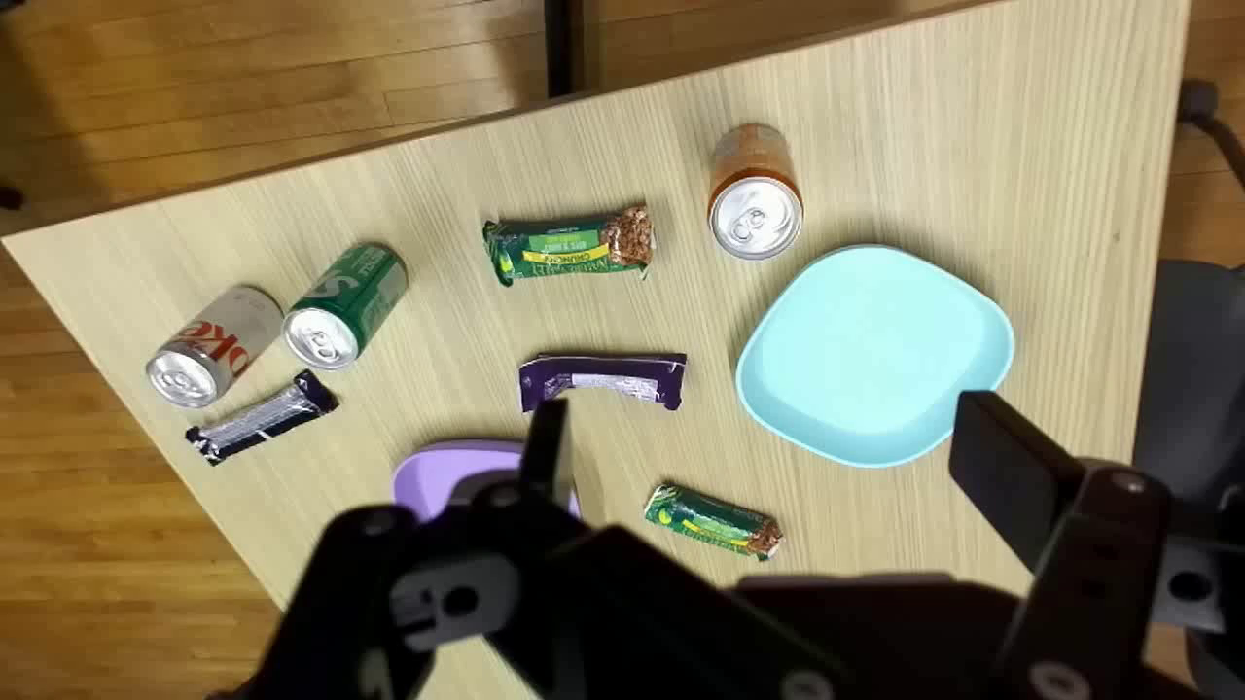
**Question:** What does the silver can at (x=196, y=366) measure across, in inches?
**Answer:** ~2.1 in

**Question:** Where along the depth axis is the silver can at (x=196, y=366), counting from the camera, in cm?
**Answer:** ~52.9 cm

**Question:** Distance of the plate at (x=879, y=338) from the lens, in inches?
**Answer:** ~22.5 in

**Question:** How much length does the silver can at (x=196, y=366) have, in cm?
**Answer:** ~11.1 cm

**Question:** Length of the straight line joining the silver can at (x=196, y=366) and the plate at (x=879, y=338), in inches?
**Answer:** ~20.7 in

